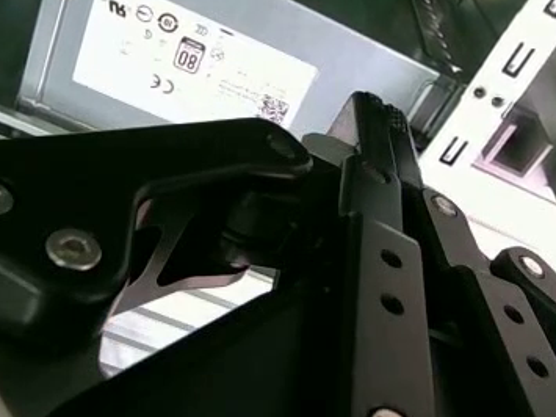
Which is nearer in depth, the spot at (x=243, y=348) or the spot at (x=252, y=105)? spot at (x=243, y=348)
How far off is the spot at (x=379, y=79) from whoever took this picture (centimeters)? Just the number. 21.1
Is the spot at (x=489, y=351) further away from the camera than the spot at (x=39, y=54)? No
